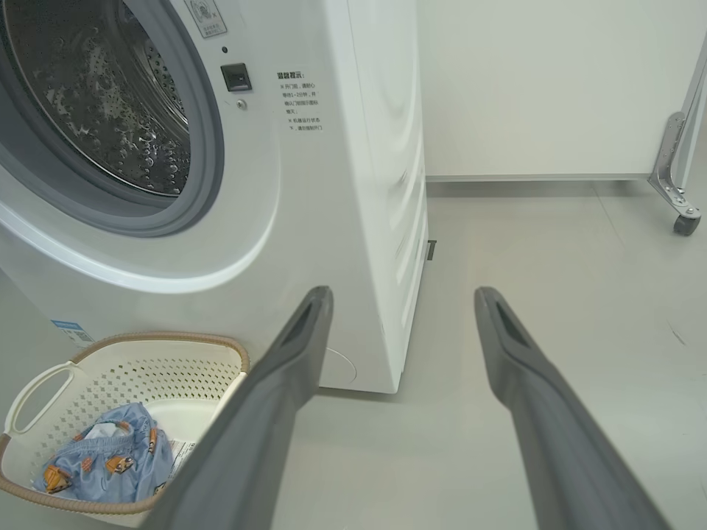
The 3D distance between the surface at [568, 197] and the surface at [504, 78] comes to 37.8 centimeters.
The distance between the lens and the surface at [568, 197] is 94.3 centimeters.
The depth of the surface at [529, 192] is 99.5 centimeters.
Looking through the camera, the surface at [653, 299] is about 62.0 centimeters away.
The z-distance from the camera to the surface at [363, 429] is 52.4 centimeters.
